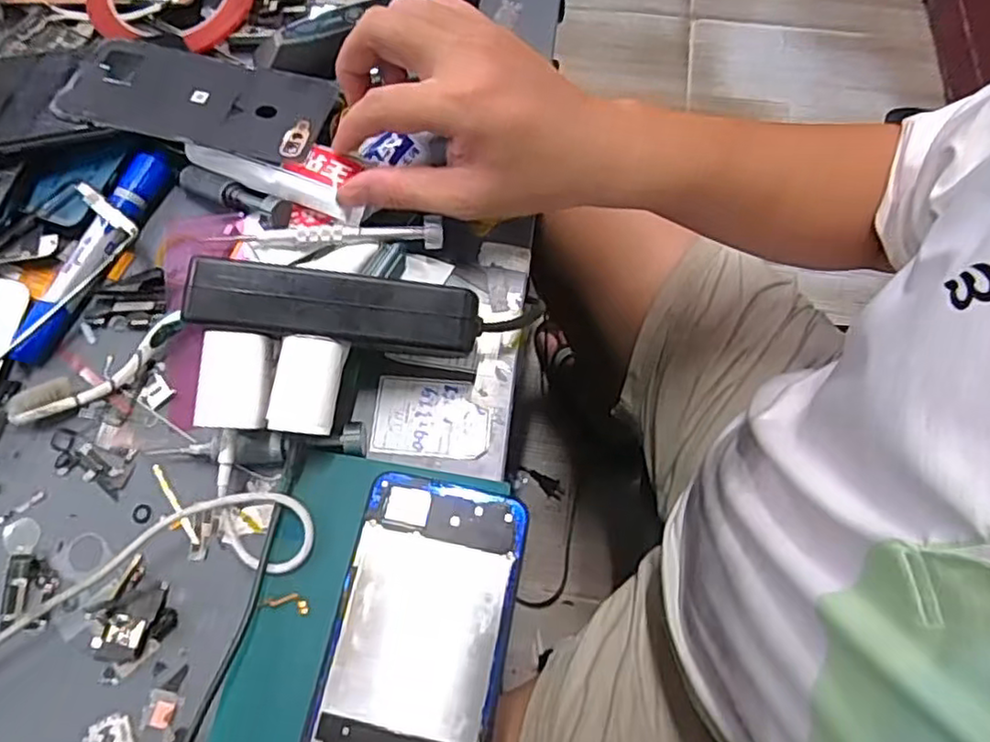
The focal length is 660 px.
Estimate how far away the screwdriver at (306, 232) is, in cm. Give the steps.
Opposite edges: (197, 240), (443, 239)
Physical span across the line of sight ≈ 13.4 cm
Apparent span = √((443 - 197)² + (240 - 239)²) = 246 px
Distance = focal length × physical span / apparent span = 660 × 13.4 / 246 = 36.0 cm
